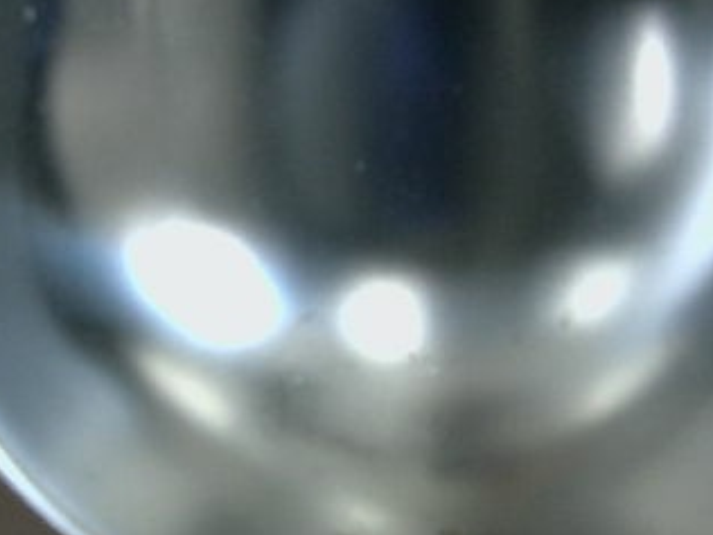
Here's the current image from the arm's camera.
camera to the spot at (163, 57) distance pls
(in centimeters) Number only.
11.9
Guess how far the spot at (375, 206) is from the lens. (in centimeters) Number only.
12.1
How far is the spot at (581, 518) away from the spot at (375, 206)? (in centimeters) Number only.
4.1
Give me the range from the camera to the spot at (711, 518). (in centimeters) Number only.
10.3
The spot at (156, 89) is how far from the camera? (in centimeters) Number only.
11.9
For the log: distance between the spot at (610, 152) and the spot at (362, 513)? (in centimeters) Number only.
4.9
